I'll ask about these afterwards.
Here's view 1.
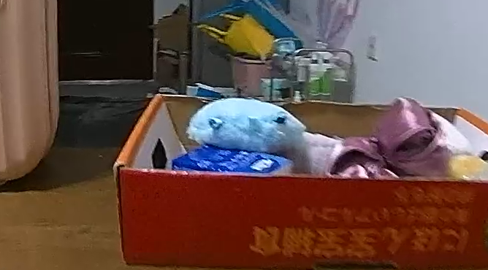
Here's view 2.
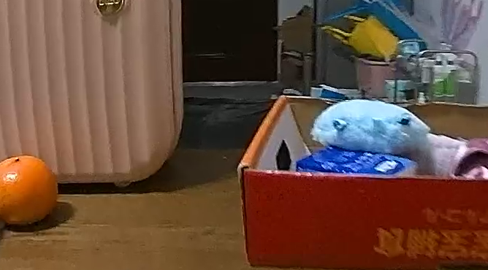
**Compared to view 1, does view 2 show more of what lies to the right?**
no

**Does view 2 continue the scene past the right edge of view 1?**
no

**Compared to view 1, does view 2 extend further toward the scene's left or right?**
left

